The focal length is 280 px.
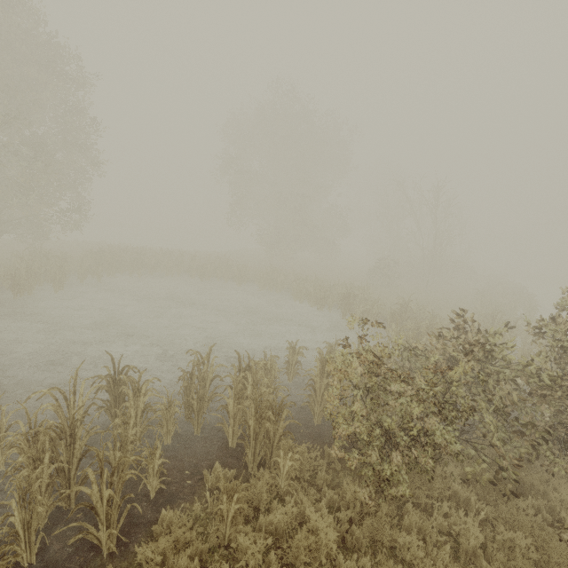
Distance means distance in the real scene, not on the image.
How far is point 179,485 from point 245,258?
95.2 feet

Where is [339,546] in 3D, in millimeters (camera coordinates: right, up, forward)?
(916, -4332, 4691)

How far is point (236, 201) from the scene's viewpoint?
2928 centimetres

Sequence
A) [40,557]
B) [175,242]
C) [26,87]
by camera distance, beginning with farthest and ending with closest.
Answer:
[175,242]
[26,87]
[40,557]

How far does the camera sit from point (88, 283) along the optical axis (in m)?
17.8

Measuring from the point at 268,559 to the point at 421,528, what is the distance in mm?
2722

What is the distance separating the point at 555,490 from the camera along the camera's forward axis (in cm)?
633

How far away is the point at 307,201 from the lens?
3178cm

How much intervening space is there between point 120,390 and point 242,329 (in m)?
7.69

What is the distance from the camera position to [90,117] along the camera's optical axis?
1647cm

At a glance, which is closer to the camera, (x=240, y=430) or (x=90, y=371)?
(x=240, y=430)

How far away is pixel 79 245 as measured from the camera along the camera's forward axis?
28.7m

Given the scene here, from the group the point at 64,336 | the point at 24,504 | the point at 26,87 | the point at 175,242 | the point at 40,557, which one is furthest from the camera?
the point at 175,242

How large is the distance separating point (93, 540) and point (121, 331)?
892 cm

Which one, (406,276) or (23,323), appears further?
(406,276)

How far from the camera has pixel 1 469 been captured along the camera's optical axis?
5.31 metres

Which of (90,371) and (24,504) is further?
(90,371)

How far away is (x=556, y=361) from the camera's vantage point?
5809 mm

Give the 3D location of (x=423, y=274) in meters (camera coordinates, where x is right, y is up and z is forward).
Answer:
(13.64, 0.91, 27.72)

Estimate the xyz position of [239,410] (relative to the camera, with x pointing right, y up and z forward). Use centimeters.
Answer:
(-98, -277, 622)
